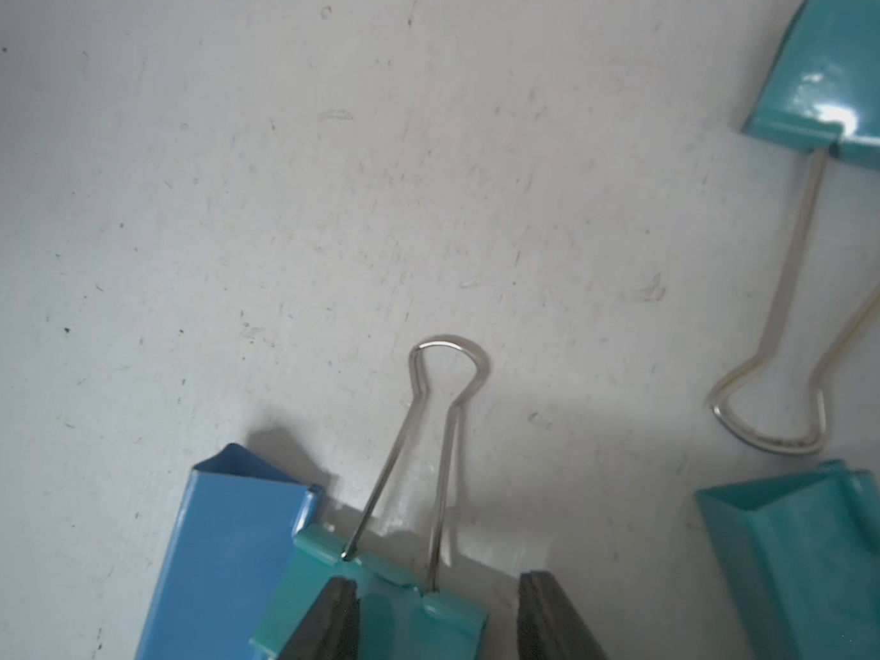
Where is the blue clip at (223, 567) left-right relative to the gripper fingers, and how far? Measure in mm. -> Left 46 millimeters
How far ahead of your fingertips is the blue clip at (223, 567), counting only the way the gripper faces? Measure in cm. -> 0.8 centimeters
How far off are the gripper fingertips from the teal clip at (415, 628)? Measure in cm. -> 0.8 centimeters
